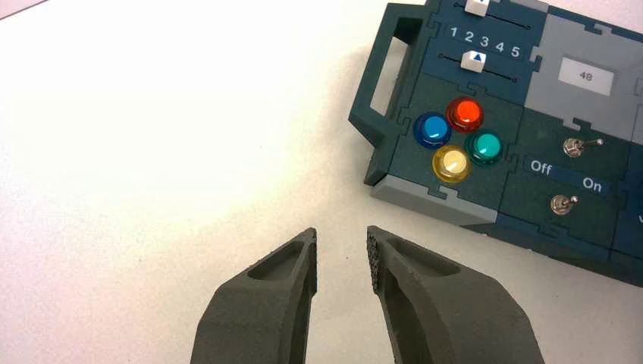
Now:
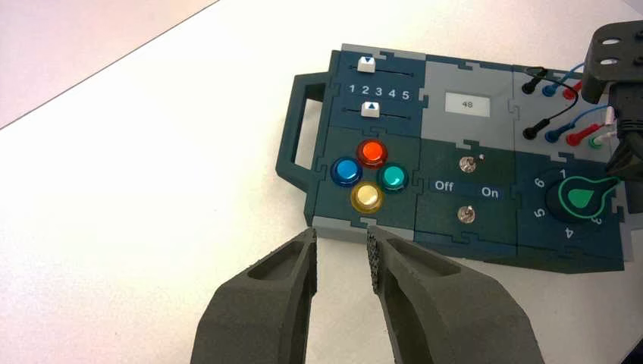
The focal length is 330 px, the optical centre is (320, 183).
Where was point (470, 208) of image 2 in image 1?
[566, 198]
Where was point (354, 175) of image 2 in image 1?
[441, 136]
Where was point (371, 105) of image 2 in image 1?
[477, 55]
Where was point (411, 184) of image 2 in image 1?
[504, 158]
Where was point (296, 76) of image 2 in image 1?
[390, 5]
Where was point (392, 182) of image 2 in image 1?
[484, 152]
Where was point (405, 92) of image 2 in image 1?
[515, 48]
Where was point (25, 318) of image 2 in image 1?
[43, 226]
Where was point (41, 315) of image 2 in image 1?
[60, 227]
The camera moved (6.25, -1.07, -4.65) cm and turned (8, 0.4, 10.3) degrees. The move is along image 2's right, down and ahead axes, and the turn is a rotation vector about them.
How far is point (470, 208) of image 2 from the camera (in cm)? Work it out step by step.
Match in image 1: (566, 198)
Lens distortion: small
Corrected for the turn = (566, 198) rotated by (-8, -0.4, -10.3) degrees = (567, 200)
Shift in x = 567 - 470 = 97 px
Pixels from centre = 567 - 320 = 247 px
Depth = (focal length * move right - pixels from centre * move ahead) / shift = (330 * 6.25 - 247 * (-4.65)) / 97 = (2062.5 - (-1148.55)) / 97 = 3211.05 / 97 = 33.1 cm
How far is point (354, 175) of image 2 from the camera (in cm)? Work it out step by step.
Match in image 1: (441, 136)
Lens distortion: small
Corrected for the turn = (441, 136) rotated by (-8, -0.4, -10.3) degrees = (431, 162)
Shift in x = 431 - 354 = 77 px
Pixels from centre = 431 - 320 = 111 px
Depth = (focal length * move right - pixels from centre * move ahead) / shift = (330 * 6.25 - 111 * (-4.65)) / 77 = (2062.5 - (-516.15)) / 77 = 2578.65 / 77 = 33.5 cm
